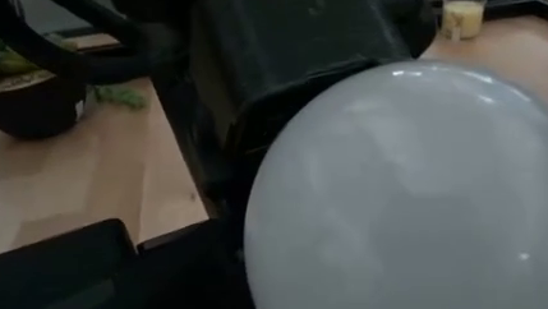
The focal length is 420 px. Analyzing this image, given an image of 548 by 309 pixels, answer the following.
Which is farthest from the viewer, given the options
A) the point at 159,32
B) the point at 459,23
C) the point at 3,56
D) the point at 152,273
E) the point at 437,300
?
the point at 459,23

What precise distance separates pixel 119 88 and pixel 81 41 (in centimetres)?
11.0

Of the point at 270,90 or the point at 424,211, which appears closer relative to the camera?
the point at 424,211

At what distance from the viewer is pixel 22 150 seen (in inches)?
15.40

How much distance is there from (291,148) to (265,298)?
0.026 metres

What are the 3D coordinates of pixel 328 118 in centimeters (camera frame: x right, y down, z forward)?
(0.9, -0.6, 7.0)

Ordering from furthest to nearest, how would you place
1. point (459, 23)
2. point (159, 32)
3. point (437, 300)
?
point (459, 23)
point (159, 32)
point (437, 300)

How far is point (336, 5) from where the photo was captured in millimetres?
97

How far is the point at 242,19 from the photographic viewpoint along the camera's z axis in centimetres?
9.3

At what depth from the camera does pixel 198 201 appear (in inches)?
12.08

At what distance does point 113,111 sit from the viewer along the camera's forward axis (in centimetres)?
43.2

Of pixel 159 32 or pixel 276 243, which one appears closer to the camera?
pixel 276 243

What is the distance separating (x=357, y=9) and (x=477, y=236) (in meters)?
0.062

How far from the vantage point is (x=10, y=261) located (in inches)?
4.38

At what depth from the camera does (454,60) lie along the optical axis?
17.72 inches

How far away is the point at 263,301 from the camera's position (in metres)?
0.070

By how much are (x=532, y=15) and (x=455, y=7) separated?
133 millimetres

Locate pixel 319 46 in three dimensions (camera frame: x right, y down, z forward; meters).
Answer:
(0.010, -0.024, 0.092)

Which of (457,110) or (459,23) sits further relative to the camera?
(459,23)

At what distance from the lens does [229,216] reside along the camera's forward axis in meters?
0.125

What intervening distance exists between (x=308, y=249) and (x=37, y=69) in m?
0.385

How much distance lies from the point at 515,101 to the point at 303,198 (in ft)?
0.122

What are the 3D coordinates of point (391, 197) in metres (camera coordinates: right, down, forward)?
(0.018, 0.006, 0.060)
